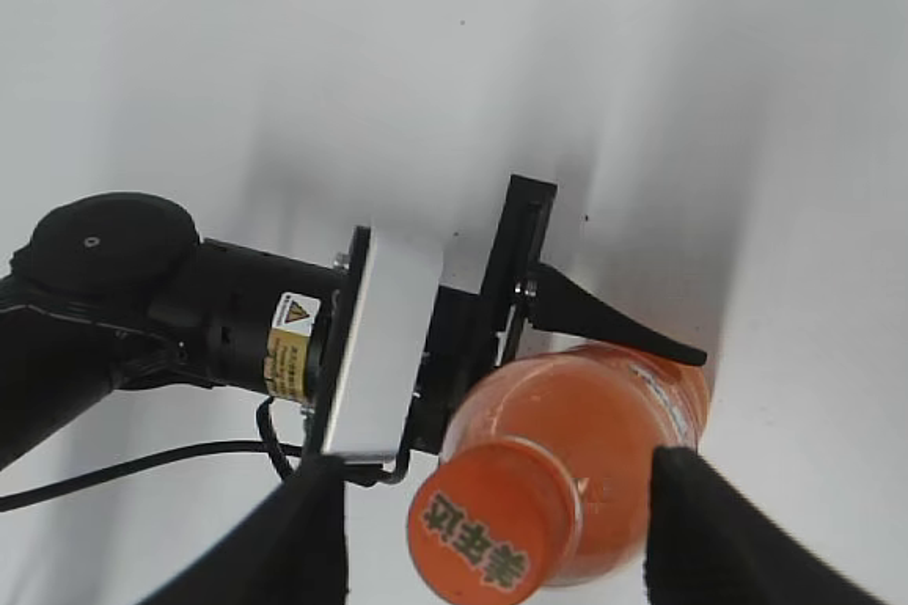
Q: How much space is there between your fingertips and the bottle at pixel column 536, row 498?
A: The gap is 5.6 cm.
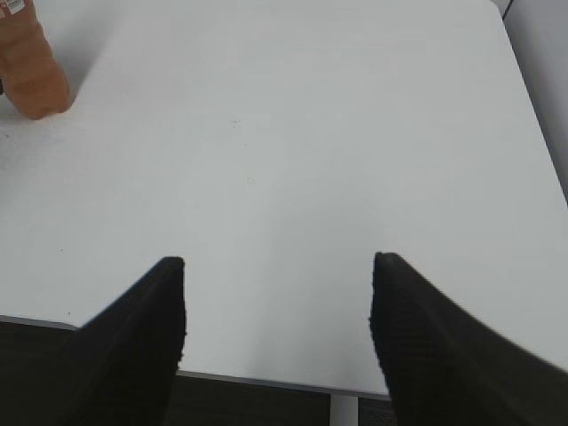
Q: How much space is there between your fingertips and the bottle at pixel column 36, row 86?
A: The gap is 42.5 cm.
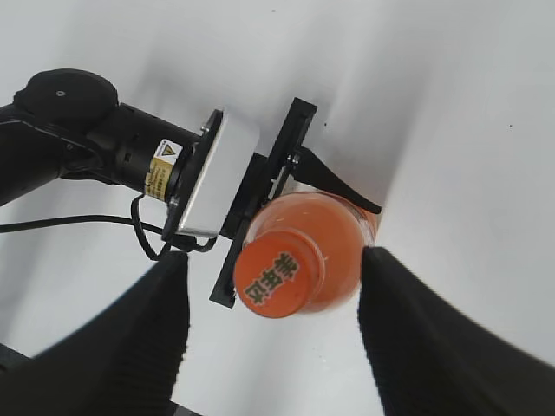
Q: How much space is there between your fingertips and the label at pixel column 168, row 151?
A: The gap is 25.0 cm.
